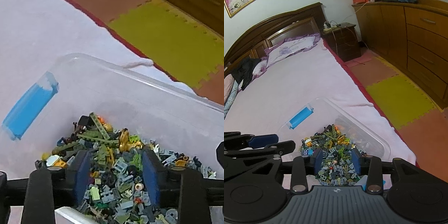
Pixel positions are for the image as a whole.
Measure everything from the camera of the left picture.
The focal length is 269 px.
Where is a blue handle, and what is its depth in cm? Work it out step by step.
Position in the image: (31, 111)
Endpoints: (8, 133), (54, 75)
Apparent size = sqrt((54 - 8)^2 + (133 - 75)^2) = 74 px
Actual size: about 9.4 cm
Distance = focal length * actual size / apparent size = 269 * 9.4 / 74 = 34.2 cm
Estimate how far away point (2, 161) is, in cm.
27.6
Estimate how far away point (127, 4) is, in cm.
139.1
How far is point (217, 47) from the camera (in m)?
1.161
